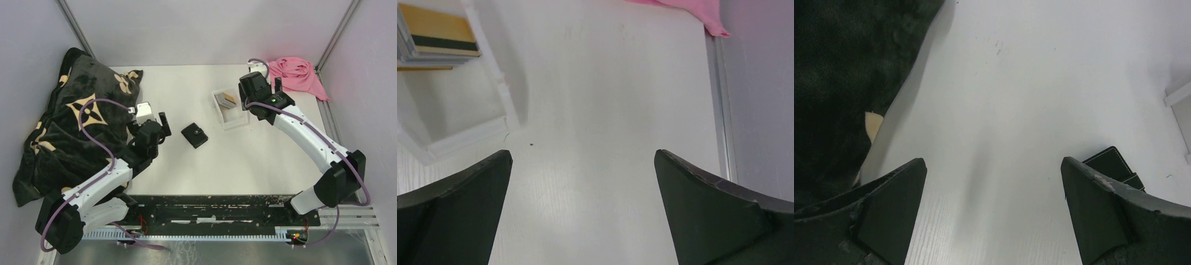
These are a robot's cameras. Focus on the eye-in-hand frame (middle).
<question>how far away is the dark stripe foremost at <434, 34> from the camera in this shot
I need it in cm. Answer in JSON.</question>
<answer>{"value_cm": 27.8}</answer>
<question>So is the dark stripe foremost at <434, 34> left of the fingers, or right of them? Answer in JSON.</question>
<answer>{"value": "left"}</answer>
